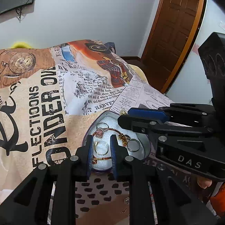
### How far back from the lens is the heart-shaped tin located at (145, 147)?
about 5.8 in

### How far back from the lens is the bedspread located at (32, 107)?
about 6.5 in

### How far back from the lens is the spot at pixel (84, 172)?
about 2.6 in

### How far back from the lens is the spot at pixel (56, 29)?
about 30.7 in

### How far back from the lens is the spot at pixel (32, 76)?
about 7.9 in

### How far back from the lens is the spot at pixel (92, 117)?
about 8.0 in

